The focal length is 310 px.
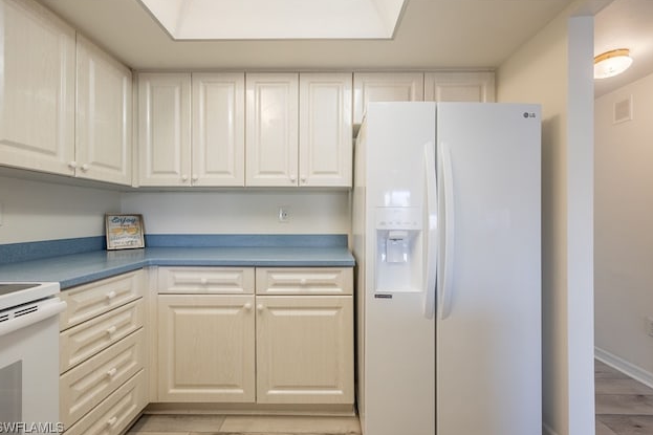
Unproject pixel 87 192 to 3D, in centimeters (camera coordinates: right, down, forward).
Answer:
(-157, -17, 203)

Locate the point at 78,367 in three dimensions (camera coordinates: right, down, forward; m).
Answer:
(-1.03, 0.62, 1.28)

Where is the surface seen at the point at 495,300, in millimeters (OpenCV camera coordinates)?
(801, 393, 1461)

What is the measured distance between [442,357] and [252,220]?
1.55 m

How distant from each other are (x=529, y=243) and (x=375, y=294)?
771 mm

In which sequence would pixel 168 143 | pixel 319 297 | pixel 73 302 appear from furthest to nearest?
pixel 168 143 → pixel 319 297 → pixel 73 302

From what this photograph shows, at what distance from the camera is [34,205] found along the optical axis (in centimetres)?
168

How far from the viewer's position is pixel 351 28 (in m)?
1.65

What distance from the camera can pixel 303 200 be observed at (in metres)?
2.32

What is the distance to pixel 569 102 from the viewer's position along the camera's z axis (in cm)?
143

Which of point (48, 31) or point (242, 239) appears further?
point (242, 239)

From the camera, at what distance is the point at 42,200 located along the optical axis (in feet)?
5.66

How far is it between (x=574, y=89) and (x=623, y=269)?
5.71ft

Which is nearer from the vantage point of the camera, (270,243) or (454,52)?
(454,52)

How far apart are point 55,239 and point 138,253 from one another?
428 mm

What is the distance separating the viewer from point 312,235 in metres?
2.31

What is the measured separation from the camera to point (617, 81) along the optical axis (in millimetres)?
2237

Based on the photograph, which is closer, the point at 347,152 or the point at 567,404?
the point at 567,404

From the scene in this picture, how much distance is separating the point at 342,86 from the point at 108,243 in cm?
189

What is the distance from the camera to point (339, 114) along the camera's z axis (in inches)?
78.5

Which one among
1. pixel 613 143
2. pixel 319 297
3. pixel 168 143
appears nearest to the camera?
pixel 319 297

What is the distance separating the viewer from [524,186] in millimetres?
1457

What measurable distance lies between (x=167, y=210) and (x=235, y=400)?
1415 mm
